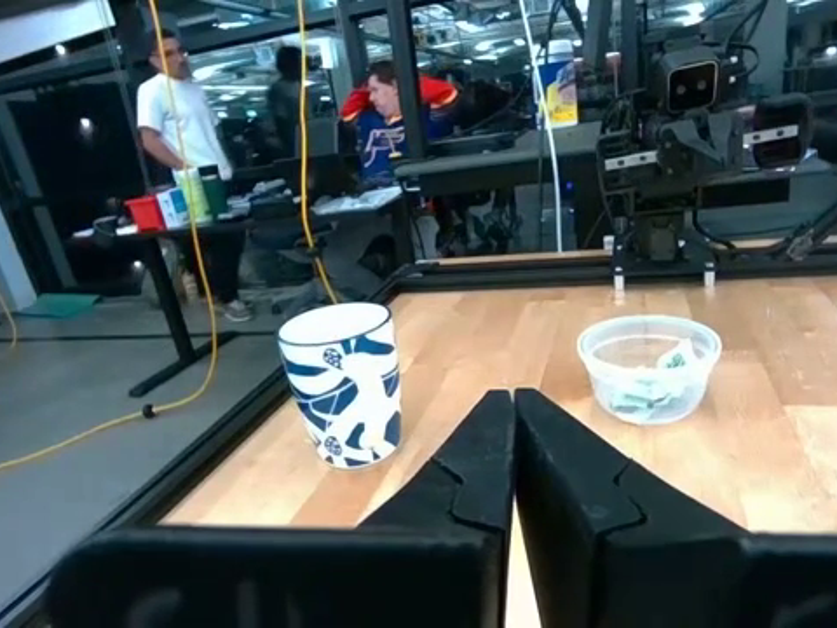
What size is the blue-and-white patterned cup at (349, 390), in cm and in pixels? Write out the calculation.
Physical span ~ 12.5 cm
Edge pixels: (329, 307), (368, 465)
Apparent span = sqrt((368 - 329)**2 + (465 - 307)**2) = 163 px
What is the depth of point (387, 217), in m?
2.337
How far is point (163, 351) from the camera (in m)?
3.358
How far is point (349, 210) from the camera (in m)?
2.109
